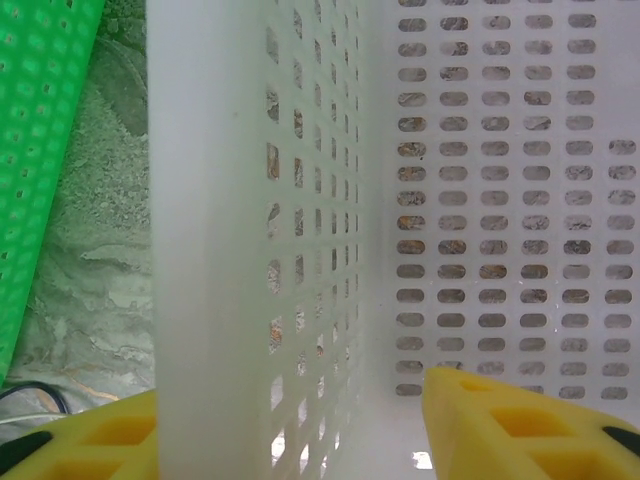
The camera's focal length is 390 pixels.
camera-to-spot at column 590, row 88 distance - 14.7 centimeters
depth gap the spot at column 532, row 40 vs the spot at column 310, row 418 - 6.0 centimeters
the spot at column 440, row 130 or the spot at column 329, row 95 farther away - the spot at column 440, row 130
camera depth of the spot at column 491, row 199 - 15.0 centimeters
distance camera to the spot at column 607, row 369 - 15.0 centimeters
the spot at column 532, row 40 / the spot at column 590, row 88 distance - 2.9 centimeters
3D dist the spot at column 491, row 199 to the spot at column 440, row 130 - 3.3 centimeters
